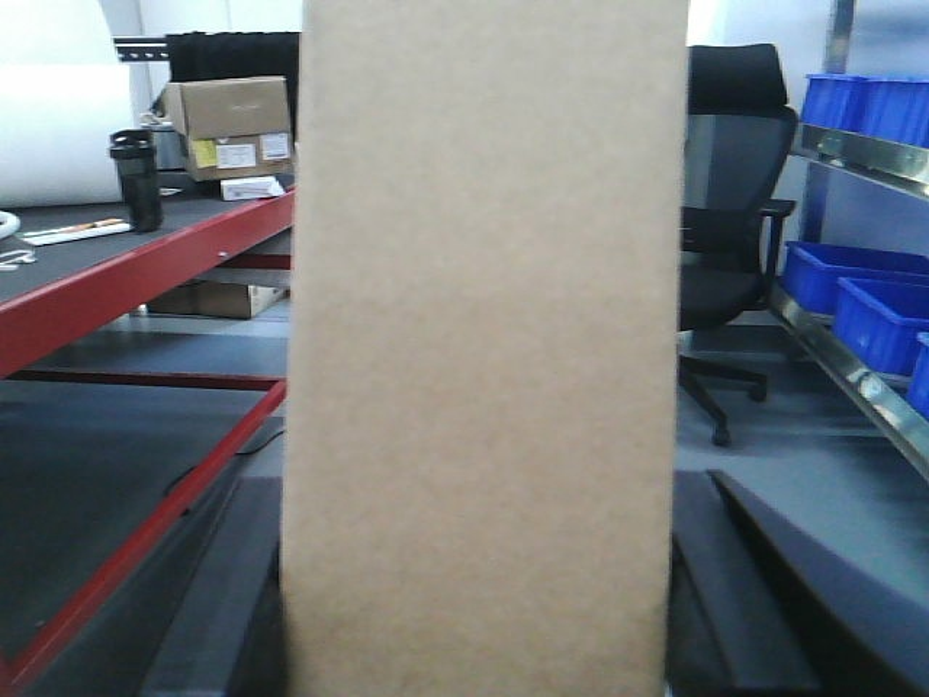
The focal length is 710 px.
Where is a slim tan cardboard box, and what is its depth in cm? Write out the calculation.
Location: (488, 365)
Edge pixels: (291, 341), (675, 354)
Apparent size = sqrt((675 - 291)**2 + (354 - 341)**2) = 384 px
Actual size ~ 4.5 cm
Distance = focal length * actual size / apparent size = 710 * 4.5 / 384 = 8.3 cm
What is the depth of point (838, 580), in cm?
7.4
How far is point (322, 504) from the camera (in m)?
0.08
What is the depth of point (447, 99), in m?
0.08
